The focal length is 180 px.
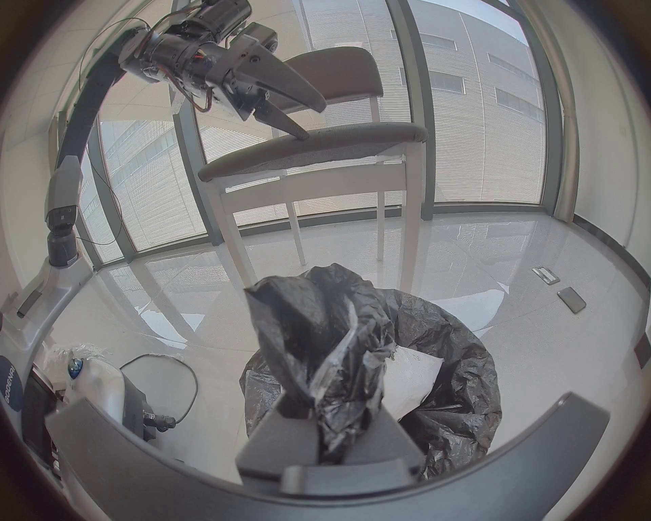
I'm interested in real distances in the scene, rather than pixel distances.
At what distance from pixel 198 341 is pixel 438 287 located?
0.82 metres

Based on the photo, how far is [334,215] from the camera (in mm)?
1105

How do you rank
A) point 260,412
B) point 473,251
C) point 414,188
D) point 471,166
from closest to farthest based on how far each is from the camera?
1. point 260,412
2. point 414,188
3. point 473,251
4. point 471,166

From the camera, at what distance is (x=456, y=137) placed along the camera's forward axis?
2.769ft

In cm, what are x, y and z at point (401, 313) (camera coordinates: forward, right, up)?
(18.6, 8.7, -6.0)

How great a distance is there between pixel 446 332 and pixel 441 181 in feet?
4.11

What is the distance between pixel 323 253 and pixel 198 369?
0.67m

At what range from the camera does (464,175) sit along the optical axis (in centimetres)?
96.3

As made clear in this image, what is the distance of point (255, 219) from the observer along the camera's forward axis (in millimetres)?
1208

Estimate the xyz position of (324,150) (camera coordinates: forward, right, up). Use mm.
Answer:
(203, 0, 143)

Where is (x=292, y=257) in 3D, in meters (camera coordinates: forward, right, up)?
(0.850, -0.160, 0.017)

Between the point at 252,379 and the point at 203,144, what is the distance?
4.762ft

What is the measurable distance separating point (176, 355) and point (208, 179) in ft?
1.81

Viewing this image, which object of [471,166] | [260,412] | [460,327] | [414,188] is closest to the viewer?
[260,412]

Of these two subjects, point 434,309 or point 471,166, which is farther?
point 471,166

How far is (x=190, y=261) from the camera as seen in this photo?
3.304 feet

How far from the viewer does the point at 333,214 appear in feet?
3.65

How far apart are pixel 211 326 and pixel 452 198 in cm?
158.0

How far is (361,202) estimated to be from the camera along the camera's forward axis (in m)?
1.12

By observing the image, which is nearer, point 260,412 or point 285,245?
point 260,412

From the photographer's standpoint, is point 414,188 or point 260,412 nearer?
point 260,412

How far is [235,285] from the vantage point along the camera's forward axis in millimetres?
713

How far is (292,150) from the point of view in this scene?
0.20 m
